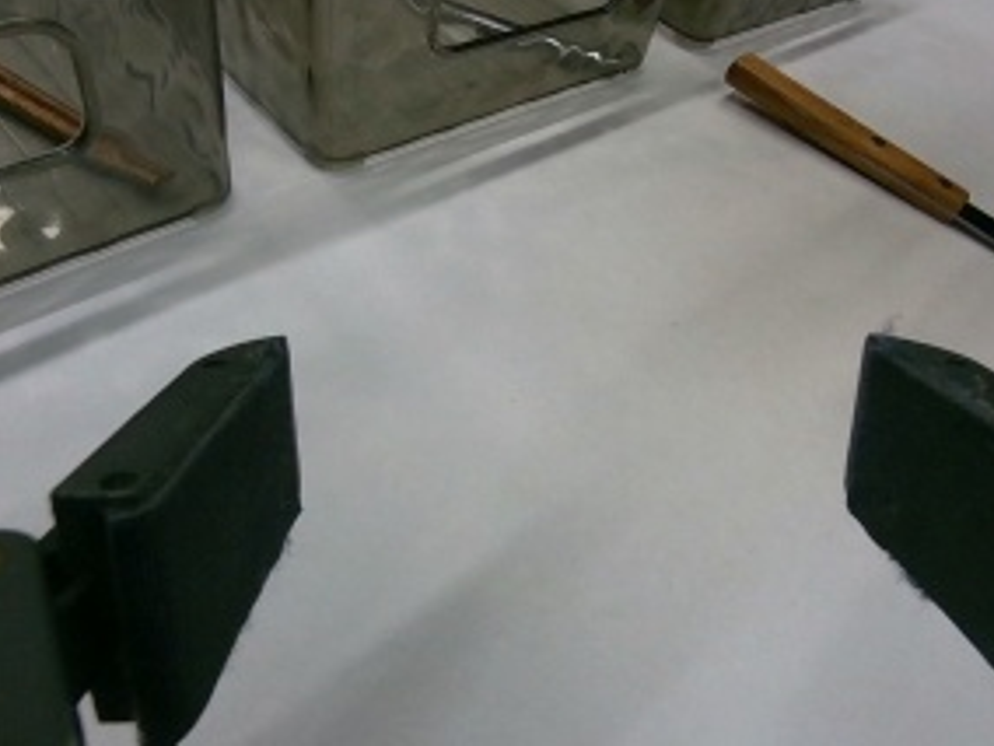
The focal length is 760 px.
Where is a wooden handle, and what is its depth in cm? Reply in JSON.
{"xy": [796, 106], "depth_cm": 28.1}
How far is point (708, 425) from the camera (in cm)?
18.6
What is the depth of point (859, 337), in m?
0.218
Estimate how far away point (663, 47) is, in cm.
31.8
